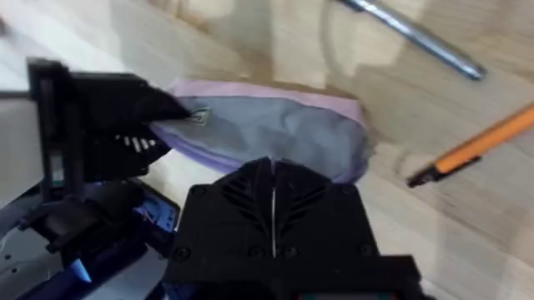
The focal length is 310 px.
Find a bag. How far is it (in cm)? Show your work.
Location: (284, 125)
Endpoints: (155, 121), (369, 138)
Apparent size = sqrt((369 - 155)^2 + (138 - 121)^2) = 215 px
Real size ≈ 18.8 cm
Depth = focal length * real size / apparent size = 310 * 18.8 / 215 = 27.1 cm
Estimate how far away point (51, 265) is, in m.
0.369
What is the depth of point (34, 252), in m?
0.358
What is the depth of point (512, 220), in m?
0.274
